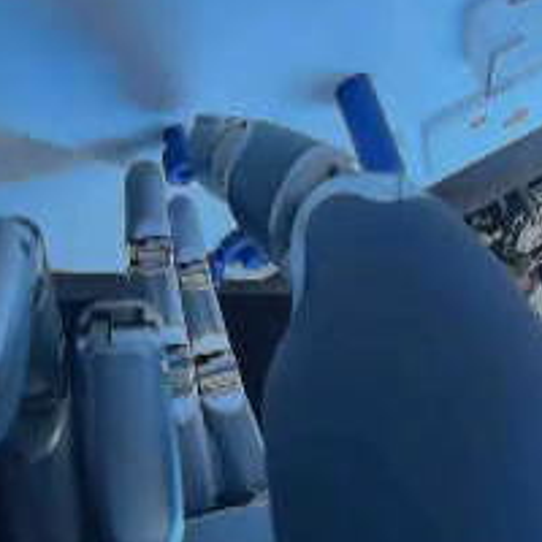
Q1. Can you tell if pixel <402, 107> is more than 20 inches away from the camera?
A: Yes
B: No
A1. B

Q2. Can you tell if pixel <90, 253> is more than 3.4 inches away from the camera?
A: Yes
B: No
A2. A

Q3. Can you tell if pixel <177, 136> is more than 2 inches away from the camera?
A: Yes
B: No
A3. A

